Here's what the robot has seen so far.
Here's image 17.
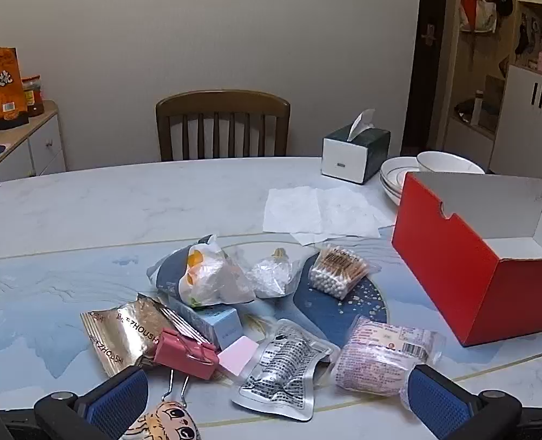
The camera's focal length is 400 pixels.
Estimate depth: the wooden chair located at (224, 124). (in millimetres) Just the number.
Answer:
1393
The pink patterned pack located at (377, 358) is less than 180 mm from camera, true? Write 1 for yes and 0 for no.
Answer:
0
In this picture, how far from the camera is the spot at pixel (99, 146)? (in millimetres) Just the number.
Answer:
1347
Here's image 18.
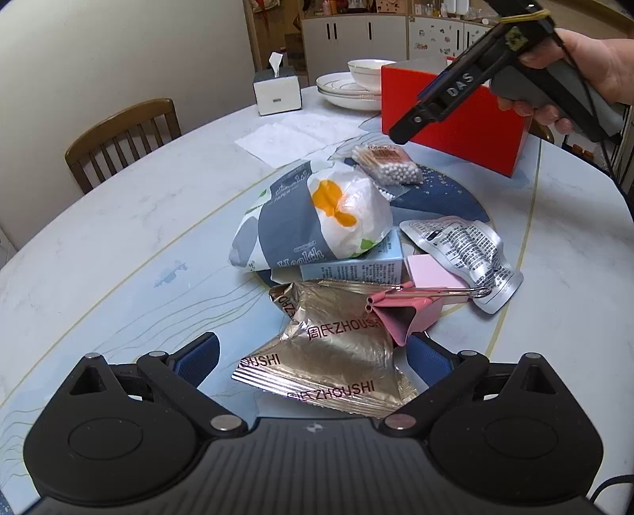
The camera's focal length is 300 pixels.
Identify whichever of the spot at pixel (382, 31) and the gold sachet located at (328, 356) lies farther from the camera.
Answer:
spot at pixel (382, 31)
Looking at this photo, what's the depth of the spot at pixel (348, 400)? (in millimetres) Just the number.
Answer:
129
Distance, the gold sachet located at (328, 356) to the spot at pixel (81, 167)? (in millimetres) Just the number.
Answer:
1115
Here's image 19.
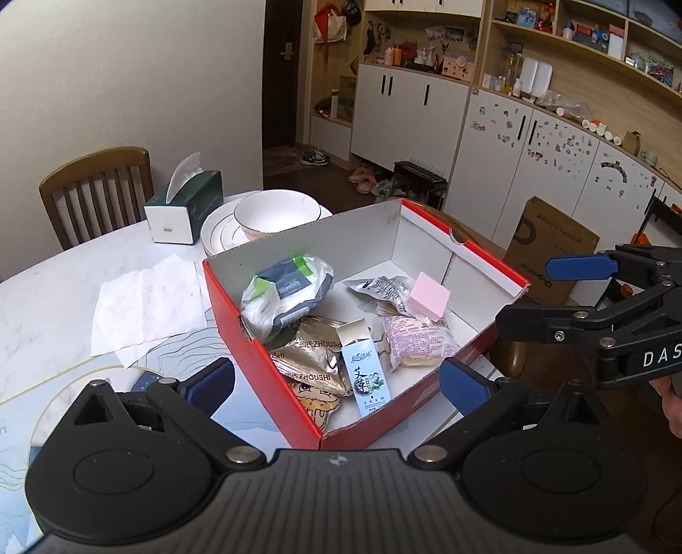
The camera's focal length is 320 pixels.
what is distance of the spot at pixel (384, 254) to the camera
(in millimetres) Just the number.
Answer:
471
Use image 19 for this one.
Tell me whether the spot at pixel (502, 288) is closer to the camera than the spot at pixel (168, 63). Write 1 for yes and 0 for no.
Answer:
1
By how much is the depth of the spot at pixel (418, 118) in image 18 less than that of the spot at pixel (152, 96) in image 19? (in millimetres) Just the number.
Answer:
644
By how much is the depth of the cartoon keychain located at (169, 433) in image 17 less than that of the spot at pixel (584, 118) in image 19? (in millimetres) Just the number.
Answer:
876
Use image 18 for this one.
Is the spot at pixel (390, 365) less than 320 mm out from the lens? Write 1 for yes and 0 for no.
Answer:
1
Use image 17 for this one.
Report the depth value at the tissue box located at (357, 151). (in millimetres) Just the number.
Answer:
697
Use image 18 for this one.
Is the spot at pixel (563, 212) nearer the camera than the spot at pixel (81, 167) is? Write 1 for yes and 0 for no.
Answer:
1
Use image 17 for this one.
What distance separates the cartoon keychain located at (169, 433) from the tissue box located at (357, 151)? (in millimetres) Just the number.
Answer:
568
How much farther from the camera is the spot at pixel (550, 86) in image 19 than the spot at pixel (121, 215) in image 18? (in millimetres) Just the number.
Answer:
983
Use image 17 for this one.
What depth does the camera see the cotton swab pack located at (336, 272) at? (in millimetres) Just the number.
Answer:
444
